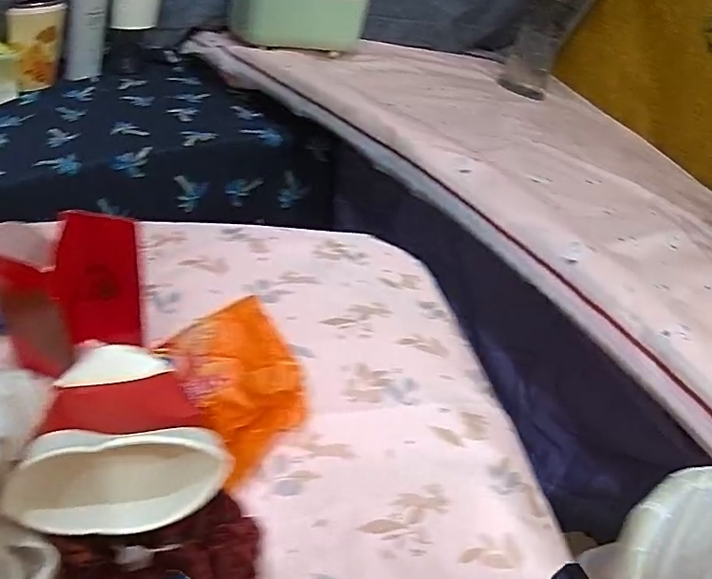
lens-to-point (506,162) distance ... 0.665 metres
lens-to-point (630,432) distance ... 0.573 metres
camera depth of point (219,423) ... 0.279 metres
closer one (point (491,38), point (160,469)) ... Point (160,469)
point (144,170) depth ... 0.635 metres
direct distance point (630,432)–point (14,544) ... 0.588 metres
depth to point (14,544) ... 0.176 metres
